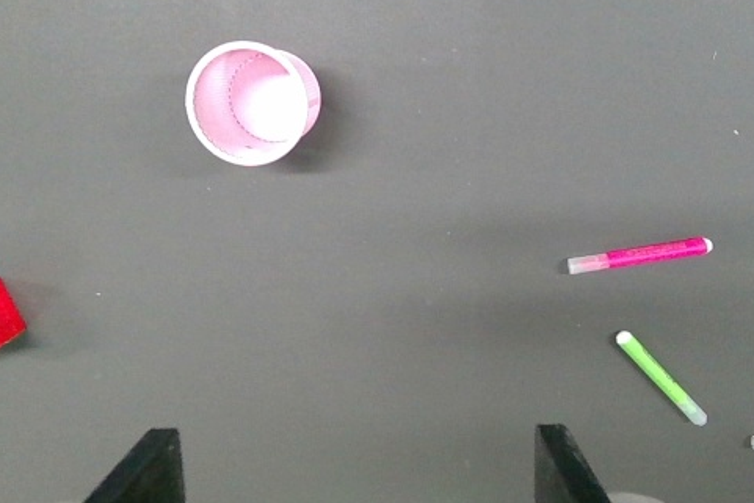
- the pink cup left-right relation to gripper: Left.
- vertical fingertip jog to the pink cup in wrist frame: Up 6.0 in.
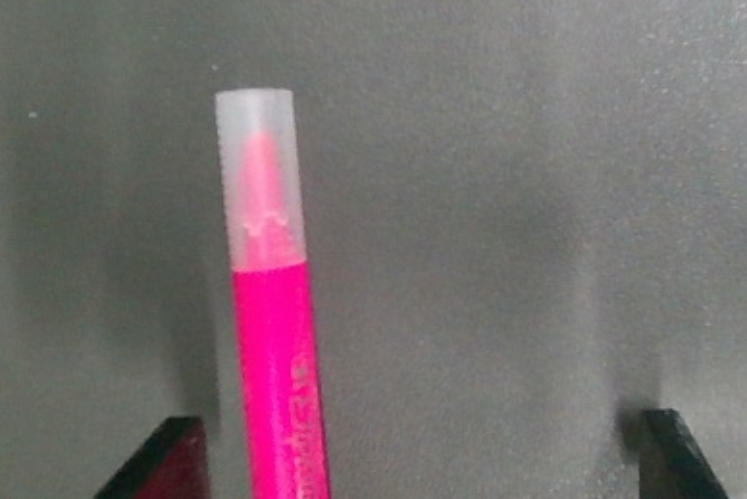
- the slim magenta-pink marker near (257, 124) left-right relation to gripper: Left.
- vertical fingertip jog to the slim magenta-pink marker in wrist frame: Up 2.9 in.
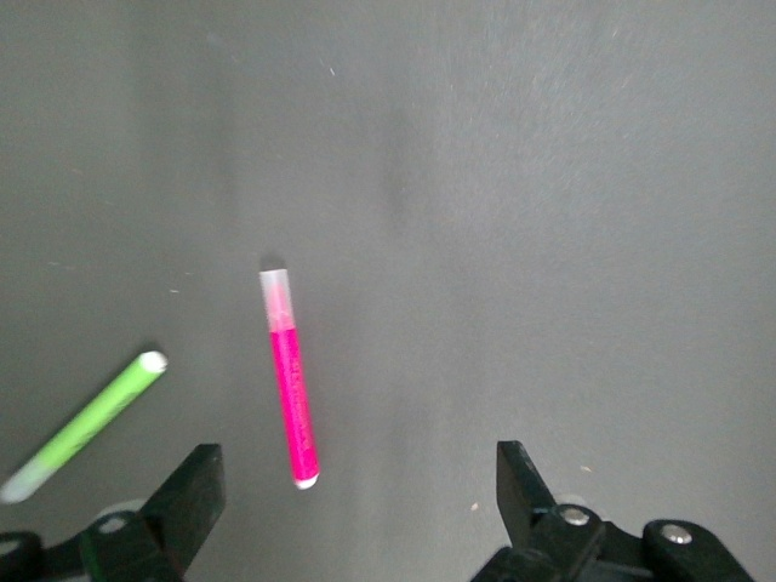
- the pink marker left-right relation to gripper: Left.
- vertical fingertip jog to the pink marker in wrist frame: Up 0.8 in.
